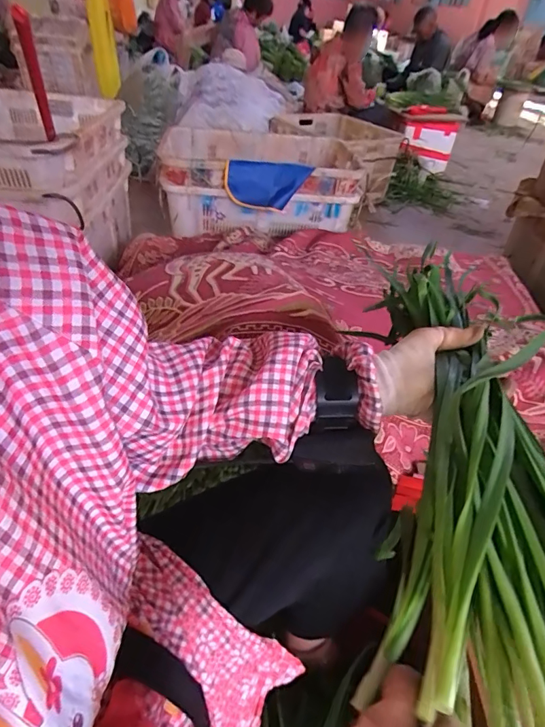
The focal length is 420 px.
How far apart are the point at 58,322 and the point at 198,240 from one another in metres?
1.210

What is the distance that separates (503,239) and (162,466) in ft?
7.578

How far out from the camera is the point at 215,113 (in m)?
2.155

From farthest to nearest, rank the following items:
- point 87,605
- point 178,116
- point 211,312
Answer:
point 178,116, point 211,312, point 87,605

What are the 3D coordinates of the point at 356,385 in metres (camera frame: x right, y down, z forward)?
(0.072, 0.019, 0.365)

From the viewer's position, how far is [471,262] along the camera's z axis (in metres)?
1.428

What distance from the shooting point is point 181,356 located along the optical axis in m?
0.347

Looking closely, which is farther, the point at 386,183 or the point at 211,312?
the point at 386,183

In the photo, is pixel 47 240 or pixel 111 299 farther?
pixel 111 299

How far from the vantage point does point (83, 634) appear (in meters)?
0.242

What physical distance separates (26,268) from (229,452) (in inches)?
9.04

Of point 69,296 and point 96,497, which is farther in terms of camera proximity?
point 96,497

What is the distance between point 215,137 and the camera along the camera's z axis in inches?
61.75

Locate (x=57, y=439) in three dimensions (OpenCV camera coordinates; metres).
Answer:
(-0.123, 0.043, 0.242)

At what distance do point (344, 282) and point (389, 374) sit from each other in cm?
60.5

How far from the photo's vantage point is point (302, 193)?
1344 millimetres

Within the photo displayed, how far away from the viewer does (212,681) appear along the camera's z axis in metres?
0.385

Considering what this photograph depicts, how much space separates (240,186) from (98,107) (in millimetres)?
515

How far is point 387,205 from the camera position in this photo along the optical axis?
2.376 m

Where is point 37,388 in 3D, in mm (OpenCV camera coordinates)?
(-122, 13, 220)

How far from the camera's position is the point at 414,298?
0.492 meters

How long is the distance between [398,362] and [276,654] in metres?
0.335

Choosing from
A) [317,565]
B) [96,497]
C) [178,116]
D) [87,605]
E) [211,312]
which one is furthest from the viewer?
[178,116]
